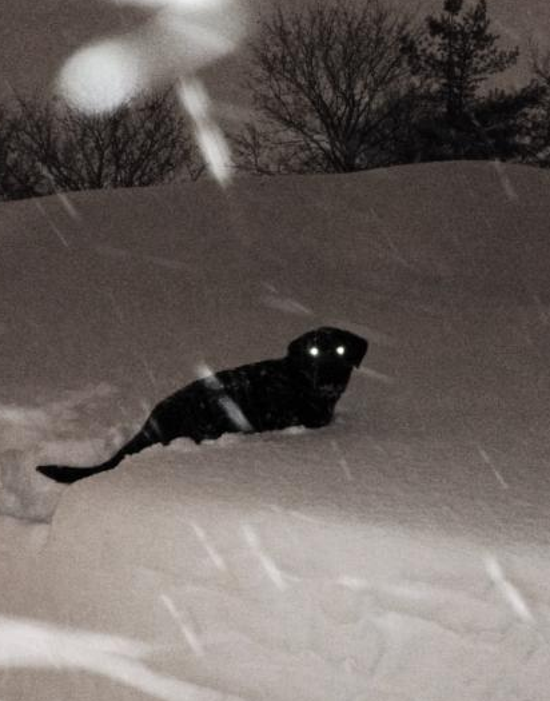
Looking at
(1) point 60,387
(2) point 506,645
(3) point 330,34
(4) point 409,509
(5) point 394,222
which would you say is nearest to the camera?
(2) point 506,645

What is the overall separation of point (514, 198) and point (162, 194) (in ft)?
14.8

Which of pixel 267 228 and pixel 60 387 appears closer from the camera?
pixel 60 387

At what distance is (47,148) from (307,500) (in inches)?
953

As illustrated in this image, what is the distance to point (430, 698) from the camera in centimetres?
231

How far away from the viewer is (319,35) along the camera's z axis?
77.2 feet

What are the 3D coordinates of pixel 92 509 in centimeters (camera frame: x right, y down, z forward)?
(-63, 55, 298)

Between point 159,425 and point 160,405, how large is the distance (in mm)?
96

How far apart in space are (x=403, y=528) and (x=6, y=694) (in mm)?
1406

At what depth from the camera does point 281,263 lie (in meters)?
8.95

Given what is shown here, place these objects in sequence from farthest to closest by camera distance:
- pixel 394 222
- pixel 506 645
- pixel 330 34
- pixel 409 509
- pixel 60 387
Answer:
pixel 330 34
pixel 394 222
pixel 60 387
pixel 409 509
pixel 506 645

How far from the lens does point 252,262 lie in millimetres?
8940

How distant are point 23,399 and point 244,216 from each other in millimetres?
6162

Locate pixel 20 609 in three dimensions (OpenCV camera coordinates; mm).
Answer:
(-862, 878, 2911)

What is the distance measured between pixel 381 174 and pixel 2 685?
9.90 metres

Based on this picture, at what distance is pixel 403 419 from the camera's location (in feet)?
13.2

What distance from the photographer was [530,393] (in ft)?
15.1

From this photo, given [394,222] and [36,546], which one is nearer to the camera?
[36,546]

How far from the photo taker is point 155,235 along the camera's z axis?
9511mm

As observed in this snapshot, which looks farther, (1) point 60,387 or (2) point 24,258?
(2) point 24,258

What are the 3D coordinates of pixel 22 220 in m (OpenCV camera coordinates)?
(-2.90, -1.48, 9.97)

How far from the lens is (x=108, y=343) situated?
5.85m

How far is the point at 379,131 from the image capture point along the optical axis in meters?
23.8
